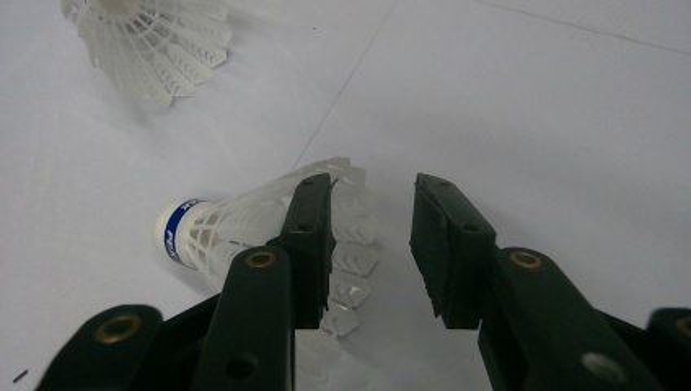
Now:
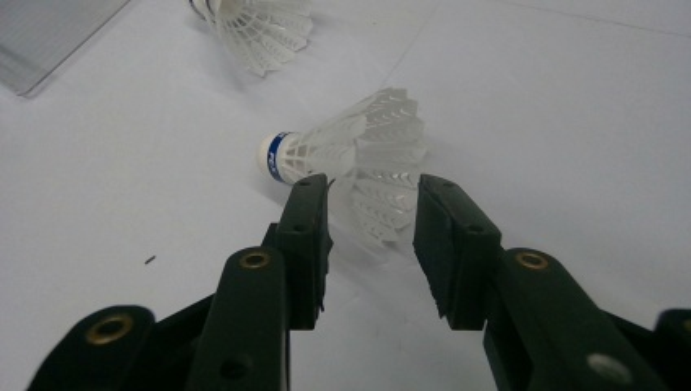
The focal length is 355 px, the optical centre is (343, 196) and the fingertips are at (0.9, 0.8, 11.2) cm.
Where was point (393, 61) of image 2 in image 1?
[338, 84]
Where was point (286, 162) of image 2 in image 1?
[188, 244]
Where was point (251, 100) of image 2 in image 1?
[156, 138]
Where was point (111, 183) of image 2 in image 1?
out of view
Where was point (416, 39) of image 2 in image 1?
[367, 52]
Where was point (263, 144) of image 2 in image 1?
[160, 218]
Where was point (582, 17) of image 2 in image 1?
[576, 24]
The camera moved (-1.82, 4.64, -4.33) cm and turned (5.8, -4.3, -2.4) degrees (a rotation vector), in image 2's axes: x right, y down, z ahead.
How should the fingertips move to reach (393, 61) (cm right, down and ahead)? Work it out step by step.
In image 1: (338, 84)
Lens distortion: small
Without the rotation = (338, 84) rotated by (-5.8, 4.3, 2.4) degrees = (368, 123)
Parallax in y = 123 - 61 = 62 px
Pixels from centre = 123 - 196 = -73 px
Depth = (focal length · move down - pixels from centre · move ahead) / parallax = (355 · 4.64 - (-73) · (-4.33)) / 62 = (1647.2 - 316.09) / 62 = 1331.11 / 62 = 21.5 cm
Right of the camera = (x - centre x) · depth / focal length = (393 - 343) · 21.5 / 355 = 3.0 cm
Down from the camera = (y - centre y) · depth / focal length = (61 - 196) · 21.5 / 355 = -8.2 cm
Offset = (right, down, depth) - fingertips = (3.0, -8.2, 21.5) - (0.9, 0.8, 11.2) = (2.1, -9.0, 10.3) cm
If I closed now, would that point be between the fingertips? no
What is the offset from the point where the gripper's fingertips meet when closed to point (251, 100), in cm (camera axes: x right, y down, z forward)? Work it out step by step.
In image 1: (156, 138)
Lens distortion: small
Without the rotation = (156, 138) rotated by (-5.8, 4.3, 2.4) degrees = (192, 169)
Parallax in y = 169 - 100 = 69 px
Pixels from centre = 169 - 196 = -27 px
Depth = (focal length · move down - pixels from centre · move ahead) / parallax = (355 · 4.64 - (-27) · (-4.33)) / 69 = (1647.2 - 116.91) / 69 = 1530.29 / 69 = 22.2 cm
Right of the camera = (x - centre x) · depth / focal length = (251 - 343) · 22.2 / 355 = -5.8 cm
Down from the camera = (y - centre y) · depth / focal length = (100 - 196) · 22.2 / 355 = -6.0 cm
Offset = (right, down, depth) - fingertips = (-5.8, -6.0, 22.2) - (0.9, 0.8, 11.2) = (-6.7, -6.8, 11.0) cm
If I closed now, would that point be between the fingertips? no
